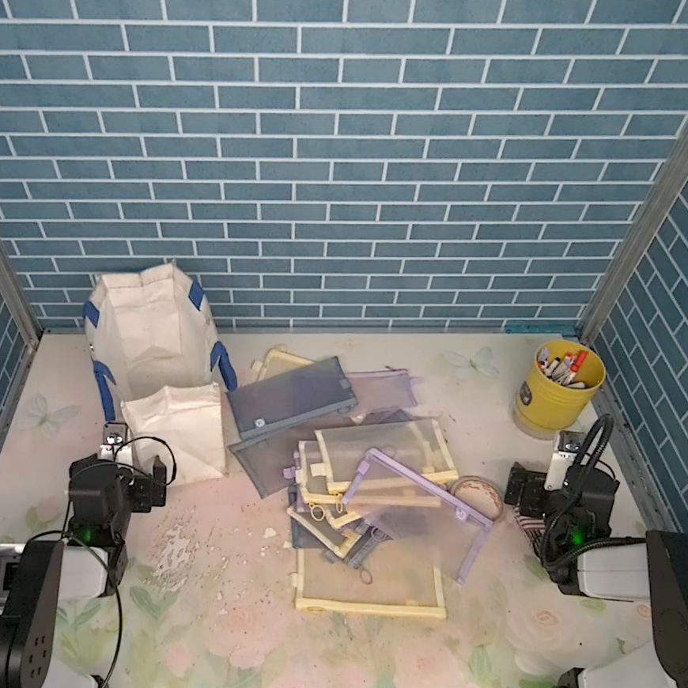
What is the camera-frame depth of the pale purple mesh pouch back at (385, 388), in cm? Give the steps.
True size ≈ 13.2 cm
Edges: (351, 392), (419, 385)
Size in pixels = sqrt((419 - 351)^2 + (392 - 385)^2) = 68 px
Focal length ≈ 580 px
Distance = focal length * true size / size in pixels = 580 * 13.2 / 68 = 112.6 cm
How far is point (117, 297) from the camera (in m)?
1.021
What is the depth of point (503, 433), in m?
1.087
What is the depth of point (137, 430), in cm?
86.2
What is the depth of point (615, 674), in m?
0.606
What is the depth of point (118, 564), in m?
0.720
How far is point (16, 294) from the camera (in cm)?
116.2
